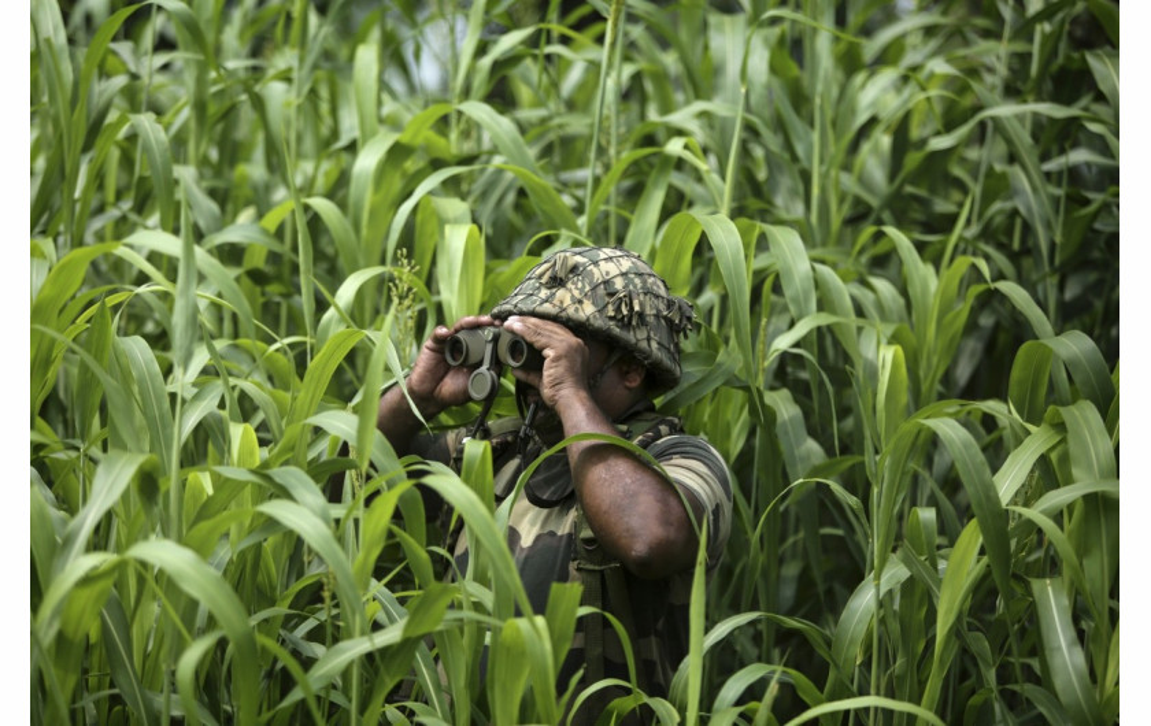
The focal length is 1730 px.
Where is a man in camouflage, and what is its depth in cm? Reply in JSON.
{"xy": [592, 478], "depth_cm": 252.4}
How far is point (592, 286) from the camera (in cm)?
266.0
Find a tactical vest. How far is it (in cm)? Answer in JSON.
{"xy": [585, 539], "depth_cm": 257.1}
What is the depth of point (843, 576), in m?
3.408
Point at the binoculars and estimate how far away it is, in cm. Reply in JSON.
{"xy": [489, 356], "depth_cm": 265.2}
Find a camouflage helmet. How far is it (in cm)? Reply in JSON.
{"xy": [607, 304], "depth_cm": 265.2}
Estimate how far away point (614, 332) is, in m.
2.653
